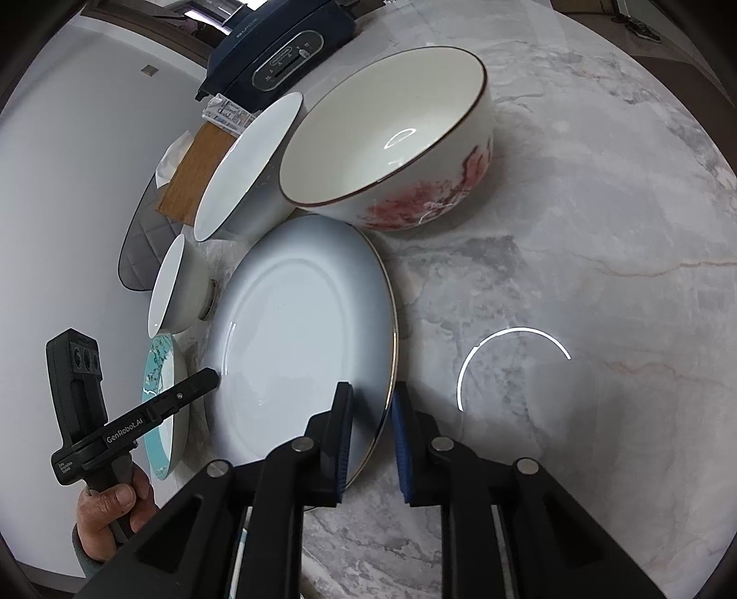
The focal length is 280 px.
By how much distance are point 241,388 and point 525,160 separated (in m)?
0.248

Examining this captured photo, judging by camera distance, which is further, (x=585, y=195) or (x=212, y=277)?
(x=212, y=277)

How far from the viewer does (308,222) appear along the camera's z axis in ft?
0.599

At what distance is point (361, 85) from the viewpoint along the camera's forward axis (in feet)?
0.418

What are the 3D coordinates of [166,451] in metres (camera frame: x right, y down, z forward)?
(-0.290, 0.188, 0.294)

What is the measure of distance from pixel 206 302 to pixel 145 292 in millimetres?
814

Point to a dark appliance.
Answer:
(276, 60)

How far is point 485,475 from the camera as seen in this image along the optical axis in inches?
2.65

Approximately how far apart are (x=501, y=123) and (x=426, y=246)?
0.327ft

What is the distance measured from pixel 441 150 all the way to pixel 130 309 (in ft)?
3.525

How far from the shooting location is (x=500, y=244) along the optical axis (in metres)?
0.119

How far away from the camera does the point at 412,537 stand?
106 mm

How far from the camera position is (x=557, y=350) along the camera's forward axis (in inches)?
3.72

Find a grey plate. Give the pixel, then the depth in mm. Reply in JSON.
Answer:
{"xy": [300, 322], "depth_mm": 175}

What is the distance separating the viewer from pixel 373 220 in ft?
0.377

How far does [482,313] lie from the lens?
0.385 ft

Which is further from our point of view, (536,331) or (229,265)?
(229,265)

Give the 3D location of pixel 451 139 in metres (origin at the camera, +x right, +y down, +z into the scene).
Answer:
(0.027, -0.059, 0.076)

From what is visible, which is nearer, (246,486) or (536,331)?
(246,486)
